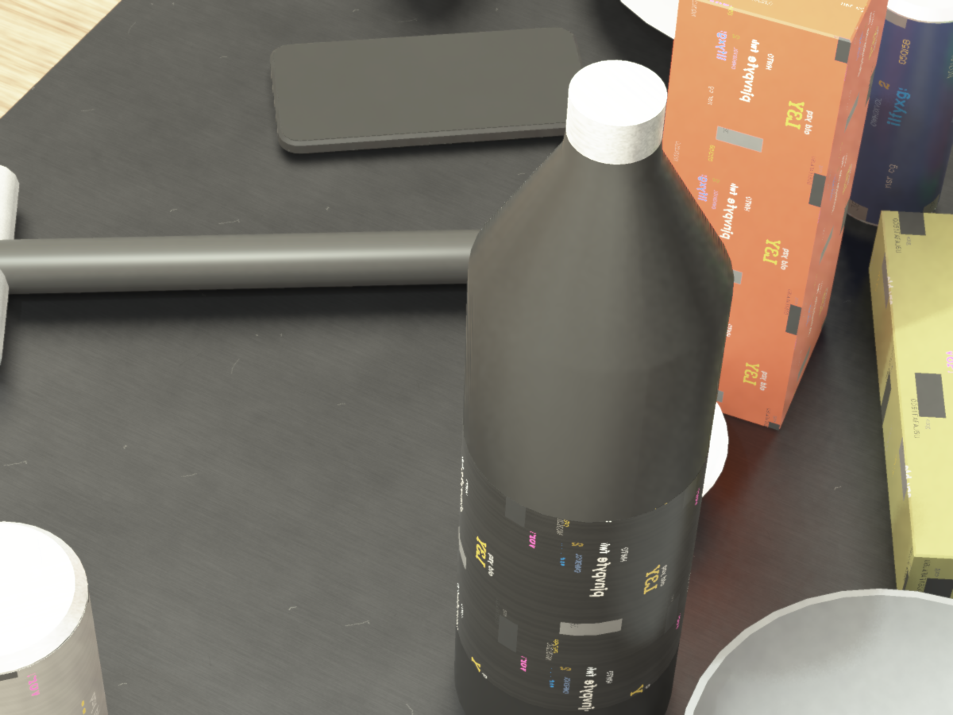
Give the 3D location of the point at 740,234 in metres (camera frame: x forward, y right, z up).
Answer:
(0.976, 0.108, 0.050)

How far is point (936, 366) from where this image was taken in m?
1.02

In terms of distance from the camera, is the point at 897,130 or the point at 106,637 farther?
the point at 897,130

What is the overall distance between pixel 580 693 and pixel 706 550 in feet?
0.44

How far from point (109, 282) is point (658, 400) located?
38.2 centimetres

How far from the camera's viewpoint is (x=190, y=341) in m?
1.08

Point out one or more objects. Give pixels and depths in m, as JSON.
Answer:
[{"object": "bottle", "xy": [587, 416], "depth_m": 0.776}]

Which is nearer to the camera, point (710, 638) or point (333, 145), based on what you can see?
point (710, 638)

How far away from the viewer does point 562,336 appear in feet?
2.48

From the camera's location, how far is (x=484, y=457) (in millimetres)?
822

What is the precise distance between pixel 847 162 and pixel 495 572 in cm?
25.3

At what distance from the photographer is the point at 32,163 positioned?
3.780 ft

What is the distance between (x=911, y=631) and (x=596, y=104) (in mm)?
311

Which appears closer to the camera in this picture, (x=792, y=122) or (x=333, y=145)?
(x=792, y=122)

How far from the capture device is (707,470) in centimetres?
100.7

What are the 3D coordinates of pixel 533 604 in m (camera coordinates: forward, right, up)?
(0.857, 0.020, -0.089)

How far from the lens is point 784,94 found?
91.5 cm

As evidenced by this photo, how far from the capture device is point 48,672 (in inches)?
32.47
